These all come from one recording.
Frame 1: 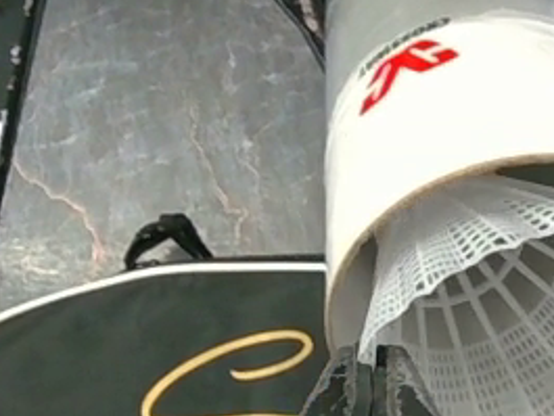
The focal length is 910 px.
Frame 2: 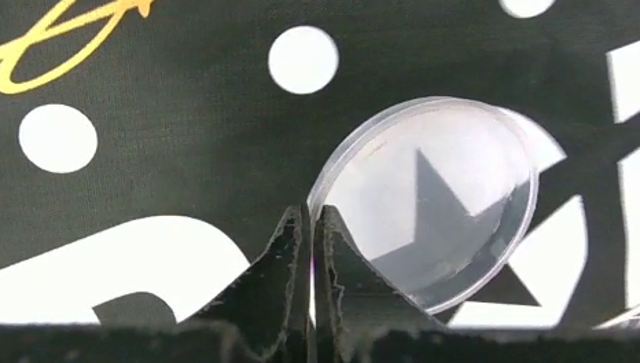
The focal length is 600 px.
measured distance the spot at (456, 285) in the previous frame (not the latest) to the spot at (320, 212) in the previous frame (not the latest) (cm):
23.8
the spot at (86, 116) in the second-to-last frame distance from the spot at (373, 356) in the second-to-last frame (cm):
33.2
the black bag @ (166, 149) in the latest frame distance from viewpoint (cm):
15.8
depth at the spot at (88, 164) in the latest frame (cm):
15.6
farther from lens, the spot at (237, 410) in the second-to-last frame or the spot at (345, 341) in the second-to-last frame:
spot at (237, 410) in the second-to-last frame
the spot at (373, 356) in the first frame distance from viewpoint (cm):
13.4
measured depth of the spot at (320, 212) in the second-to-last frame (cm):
41.3
